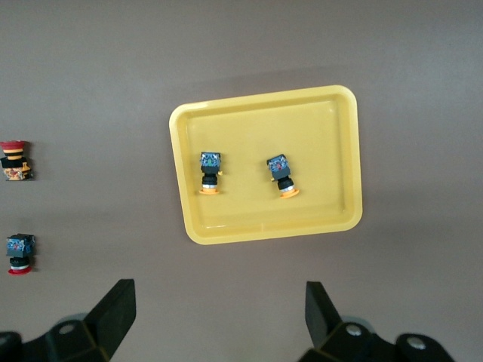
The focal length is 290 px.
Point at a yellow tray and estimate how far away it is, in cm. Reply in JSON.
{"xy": [307, 124], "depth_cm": 54.3}
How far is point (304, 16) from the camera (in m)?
0.511
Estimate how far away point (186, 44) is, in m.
0.527
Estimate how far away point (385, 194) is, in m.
0.559
